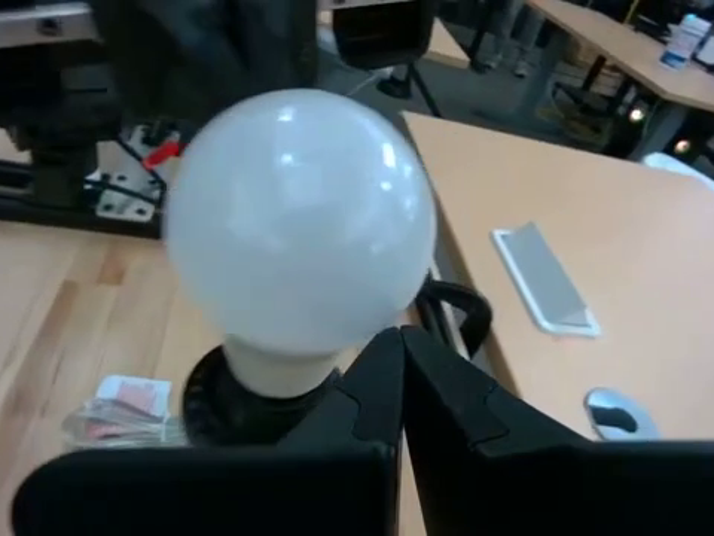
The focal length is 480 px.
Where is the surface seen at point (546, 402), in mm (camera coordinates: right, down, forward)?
(177, 126, 447)

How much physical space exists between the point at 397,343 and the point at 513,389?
40.1cm

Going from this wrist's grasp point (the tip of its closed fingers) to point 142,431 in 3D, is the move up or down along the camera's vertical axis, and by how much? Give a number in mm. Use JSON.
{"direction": "down", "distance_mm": 96}

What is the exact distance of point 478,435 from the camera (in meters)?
0.06

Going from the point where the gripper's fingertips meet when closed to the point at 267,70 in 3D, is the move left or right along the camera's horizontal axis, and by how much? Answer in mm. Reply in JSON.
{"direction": "left", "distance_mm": 39}

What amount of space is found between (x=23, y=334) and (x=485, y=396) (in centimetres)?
40.9

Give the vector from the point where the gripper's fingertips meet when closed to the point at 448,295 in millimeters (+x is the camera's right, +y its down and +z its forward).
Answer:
(81, 11, 385)

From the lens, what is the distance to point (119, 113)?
431 millimetres

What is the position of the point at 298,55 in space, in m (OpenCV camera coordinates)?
(-0.018, -0.067, 0.151)

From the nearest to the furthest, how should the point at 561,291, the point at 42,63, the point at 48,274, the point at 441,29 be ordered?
the point at 42,63 → the point at 48,274 → the point at 561,291 → the point at 441,29

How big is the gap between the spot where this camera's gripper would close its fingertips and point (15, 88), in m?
0.17

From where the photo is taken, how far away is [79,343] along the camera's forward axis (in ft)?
1.24

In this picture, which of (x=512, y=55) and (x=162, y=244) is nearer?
(x=162, y=244)

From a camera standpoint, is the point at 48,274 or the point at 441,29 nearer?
the point at 48,274

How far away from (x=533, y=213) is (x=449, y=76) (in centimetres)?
319.2

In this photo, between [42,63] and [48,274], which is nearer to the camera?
[42,63]

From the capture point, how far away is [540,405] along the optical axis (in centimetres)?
44.2

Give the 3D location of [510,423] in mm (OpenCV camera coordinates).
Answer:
(20, 21, 64)

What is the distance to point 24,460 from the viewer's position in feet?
1.01

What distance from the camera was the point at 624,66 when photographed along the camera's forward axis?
203.1 centimetres

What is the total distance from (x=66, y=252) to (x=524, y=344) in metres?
0.45

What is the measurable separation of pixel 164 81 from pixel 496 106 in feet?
11.45

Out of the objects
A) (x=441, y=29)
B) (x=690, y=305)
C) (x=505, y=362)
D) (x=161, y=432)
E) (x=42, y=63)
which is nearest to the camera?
(x=42, y=63)

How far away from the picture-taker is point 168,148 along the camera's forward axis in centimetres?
53.3

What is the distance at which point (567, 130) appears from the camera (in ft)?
11.06

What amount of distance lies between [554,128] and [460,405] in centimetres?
366.9

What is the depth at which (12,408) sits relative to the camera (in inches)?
13.00
